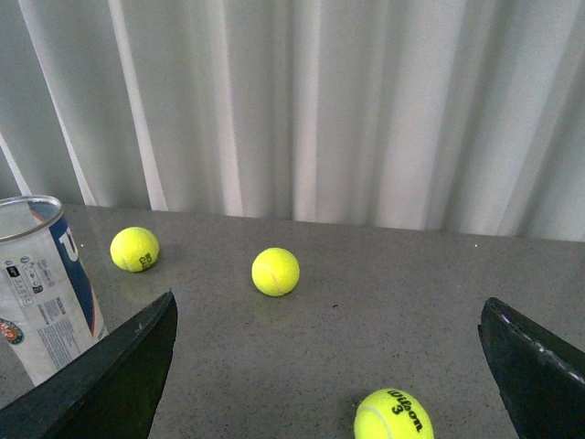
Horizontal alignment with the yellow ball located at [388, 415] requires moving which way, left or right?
right

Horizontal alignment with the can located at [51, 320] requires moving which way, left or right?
left

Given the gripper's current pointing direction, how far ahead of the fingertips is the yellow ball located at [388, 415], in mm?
111 mm

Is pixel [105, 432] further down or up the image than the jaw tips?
down

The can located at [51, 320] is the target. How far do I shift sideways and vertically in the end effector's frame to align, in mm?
216 mm left; 157 mm down

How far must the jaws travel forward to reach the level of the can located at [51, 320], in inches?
5.9 in

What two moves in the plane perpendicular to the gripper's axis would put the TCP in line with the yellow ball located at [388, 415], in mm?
74 mm right; 228 mm down

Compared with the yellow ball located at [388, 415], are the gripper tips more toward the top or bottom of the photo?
top

